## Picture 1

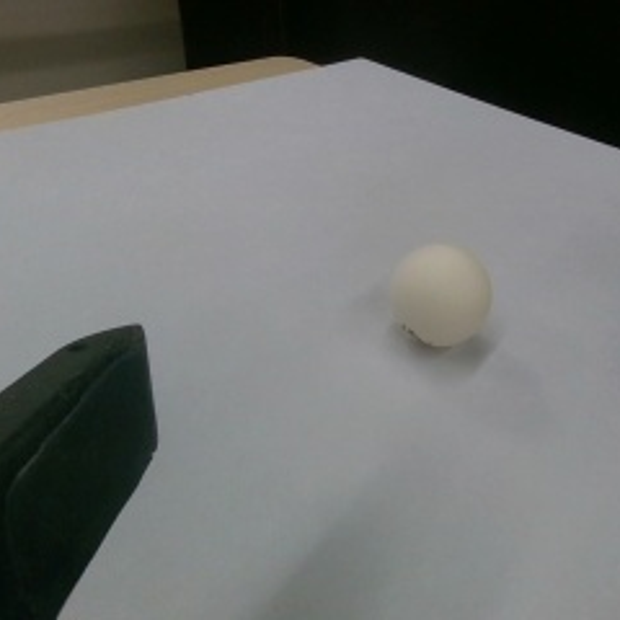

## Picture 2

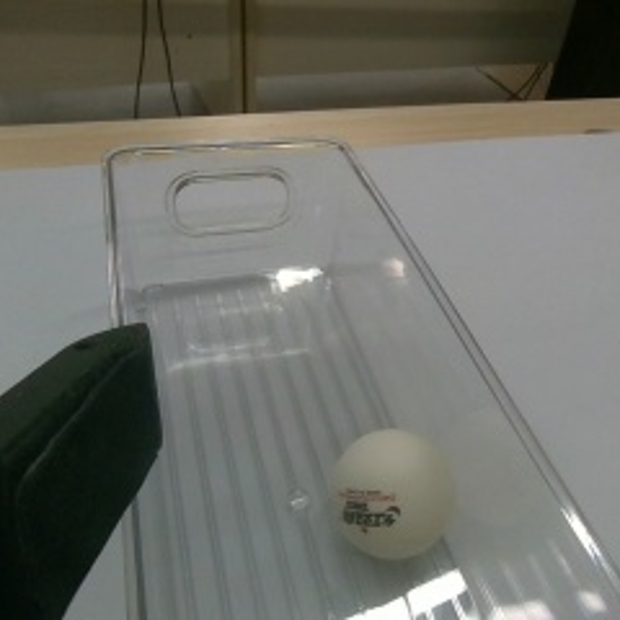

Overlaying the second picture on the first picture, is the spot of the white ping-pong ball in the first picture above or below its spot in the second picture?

above

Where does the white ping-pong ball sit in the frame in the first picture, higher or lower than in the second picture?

higher

